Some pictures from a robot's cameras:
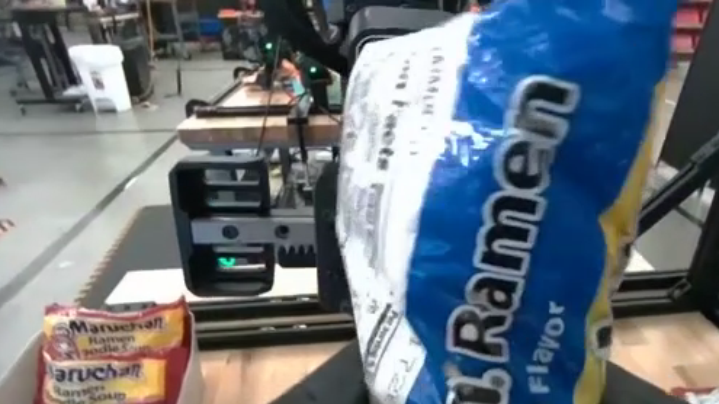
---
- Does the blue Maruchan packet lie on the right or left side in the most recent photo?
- Right.
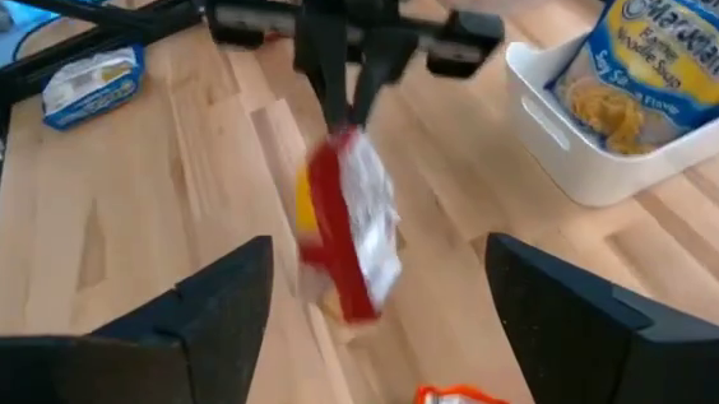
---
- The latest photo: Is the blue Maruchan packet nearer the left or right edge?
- Left.
